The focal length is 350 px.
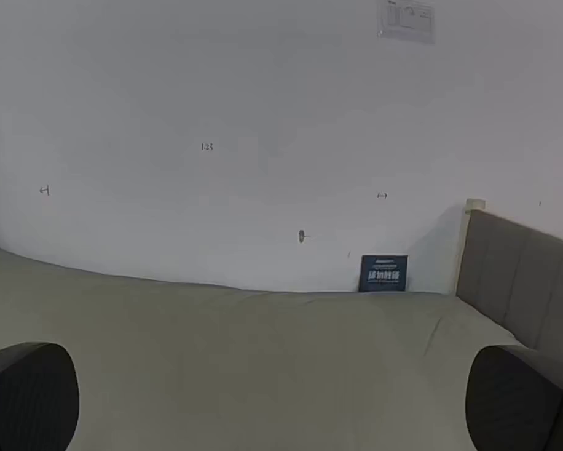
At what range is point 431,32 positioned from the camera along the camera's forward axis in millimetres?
1042

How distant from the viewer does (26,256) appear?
1.177 m

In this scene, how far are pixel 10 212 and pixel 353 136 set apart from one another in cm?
136.4

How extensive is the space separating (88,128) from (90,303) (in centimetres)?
60.7

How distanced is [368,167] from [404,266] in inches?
15.29

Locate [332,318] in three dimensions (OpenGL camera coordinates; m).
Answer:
(0.144, -0.269, -0.983)

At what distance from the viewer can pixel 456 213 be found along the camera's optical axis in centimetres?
118.9

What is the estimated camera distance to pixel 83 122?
1077 millimetres

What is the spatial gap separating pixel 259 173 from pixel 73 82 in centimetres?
76.3

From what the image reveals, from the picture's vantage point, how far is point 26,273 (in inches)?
39.38

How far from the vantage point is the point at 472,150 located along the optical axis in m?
1.142

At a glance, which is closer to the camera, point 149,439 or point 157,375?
point 149,439

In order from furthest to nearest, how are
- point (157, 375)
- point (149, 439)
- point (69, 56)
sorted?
point (69, 56), point (157, 375), point (149, 439)

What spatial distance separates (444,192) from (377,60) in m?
0.525

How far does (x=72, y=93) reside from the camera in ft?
3.449

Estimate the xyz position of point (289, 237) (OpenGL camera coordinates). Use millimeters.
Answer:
(26, -42, -1187)

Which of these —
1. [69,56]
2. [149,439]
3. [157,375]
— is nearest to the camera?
[149,439]

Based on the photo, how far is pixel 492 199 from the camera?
1.185 meters

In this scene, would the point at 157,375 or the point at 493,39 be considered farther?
the point at 493,39

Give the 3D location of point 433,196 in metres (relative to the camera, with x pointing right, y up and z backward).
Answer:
(0.544, 0.092, -1.173)

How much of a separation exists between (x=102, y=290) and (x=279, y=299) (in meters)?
0.557

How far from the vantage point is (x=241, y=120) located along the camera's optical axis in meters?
1.097
